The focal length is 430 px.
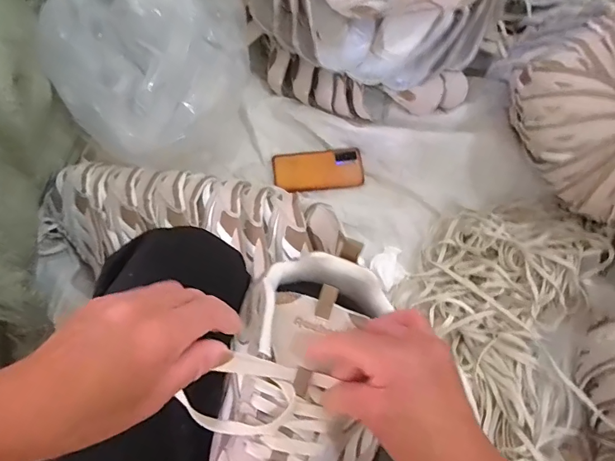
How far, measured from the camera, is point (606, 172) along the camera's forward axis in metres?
0.585

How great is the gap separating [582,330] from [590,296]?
0.176 ft

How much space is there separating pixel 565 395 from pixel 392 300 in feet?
0.934

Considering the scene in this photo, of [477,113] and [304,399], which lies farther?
[477,113]

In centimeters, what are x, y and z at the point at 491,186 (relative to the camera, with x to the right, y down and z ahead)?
(32.1, -7.7, 74.3)

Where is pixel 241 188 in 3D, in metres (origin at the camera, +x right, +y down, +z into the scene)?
(-0.099, -0.062, 0.633)

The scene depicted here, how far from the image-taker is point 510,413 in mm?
598

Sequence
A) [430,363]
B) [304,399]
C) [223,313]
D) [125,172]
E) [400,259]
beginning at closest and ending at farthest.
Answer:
[430,363] < [223,313] < [304,399] < [125,172] < [400,259]

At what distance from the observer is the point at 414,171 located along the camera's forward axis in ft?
2.608

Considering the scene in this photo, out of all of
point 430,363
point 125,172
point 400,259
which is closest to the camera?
point 430,363

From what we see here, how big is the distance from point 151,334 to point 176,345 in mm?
15

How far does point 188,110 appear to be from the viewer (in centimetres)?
63.3

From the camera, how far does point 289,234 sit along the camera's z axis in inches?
23.90

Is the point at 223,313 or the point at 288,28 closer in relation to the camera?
the point at 223,313

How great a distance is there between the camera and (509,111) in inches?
30.72

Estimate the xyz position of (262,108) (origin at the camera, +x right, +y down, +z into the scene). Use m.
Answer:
(-0.085, -0.233, 0.813)

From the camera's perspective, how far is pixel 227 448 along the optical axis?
29.4cm

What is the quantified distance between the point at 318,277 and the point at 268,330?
0.073 meters

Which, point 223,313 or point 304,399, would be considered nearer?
point 223,313

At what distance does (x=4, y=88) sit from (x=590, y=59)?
758 mm

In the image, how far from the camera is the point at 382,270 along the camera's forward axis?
2.336 ft

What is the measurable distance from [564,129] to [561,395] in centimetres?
39.3

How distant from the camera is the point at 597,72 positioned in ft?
2.052
